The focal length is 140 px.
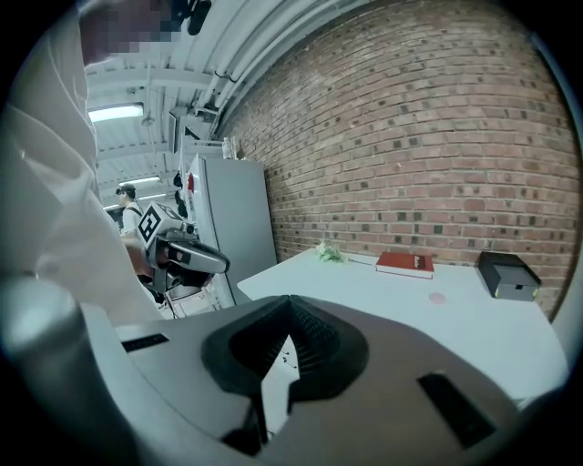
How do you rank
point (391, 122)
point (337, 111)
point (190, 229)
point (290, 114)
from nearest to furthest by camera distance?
1. point (190, 229)
2. point (391, 122)
3. point (337, 111)
4. point (290, 114)

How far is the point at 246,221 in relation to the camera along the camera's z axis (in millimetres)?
1057

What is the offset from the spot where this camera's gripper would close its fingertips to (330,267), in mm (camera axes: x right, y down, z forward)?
(204, 138, 588)

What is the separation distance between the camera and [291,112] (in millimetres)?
865

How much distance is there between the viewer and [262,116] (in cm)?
109.6

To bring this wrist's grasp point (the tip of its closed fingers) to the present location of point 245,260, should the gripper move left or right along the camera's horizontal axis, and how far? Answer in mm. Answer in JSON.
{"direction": "left", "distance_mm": 371}

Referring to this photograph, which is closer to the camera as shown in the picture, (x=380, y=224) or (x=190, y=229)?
(x=190, y=229)

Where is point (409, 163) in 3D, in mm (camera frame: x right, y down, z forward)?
(547, -317, 491)

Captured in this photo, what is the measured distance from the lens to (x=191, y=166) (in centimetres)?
86.8

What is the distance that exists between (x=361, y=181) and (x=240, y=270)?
1.042 metres

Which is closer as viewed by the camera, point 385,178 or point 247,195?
point 385,178

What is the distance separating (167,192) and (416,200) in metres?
4.559

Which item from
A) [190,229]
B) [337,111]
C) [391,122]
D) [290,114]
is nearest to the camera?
[190,229]

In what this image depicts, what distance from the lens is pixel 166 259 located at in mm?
189

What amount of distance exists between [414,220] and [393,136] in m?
0.422

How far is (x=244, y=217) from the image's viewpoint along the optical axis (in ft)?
3.432

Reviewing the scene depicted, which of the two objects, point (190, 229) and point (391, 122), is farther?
point (391, 122)

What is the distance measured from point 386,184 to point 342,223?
336 millimetres

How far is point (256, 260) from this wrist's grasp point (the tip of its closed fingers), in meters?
1.089

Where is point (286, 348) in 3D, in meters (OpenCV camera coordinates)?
(-0.031, 0.584, 0.561)

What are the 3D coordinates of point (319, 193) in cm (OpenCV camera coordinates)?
(17.8, -25.1, 89.4)

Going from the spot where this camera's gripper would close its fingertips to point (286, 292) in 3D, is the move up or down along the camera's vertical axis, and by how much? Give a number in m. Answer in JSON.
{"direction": "down", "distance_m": 0.198}

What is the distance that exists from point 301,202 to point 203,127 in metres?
2.165

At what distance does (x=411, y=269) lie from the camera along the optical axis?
452 millimetres

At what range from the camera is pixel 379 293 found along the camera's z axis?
0.421 metres

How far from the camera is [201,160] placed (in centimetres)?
77.7

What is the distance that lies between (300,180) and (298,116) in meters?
0.488
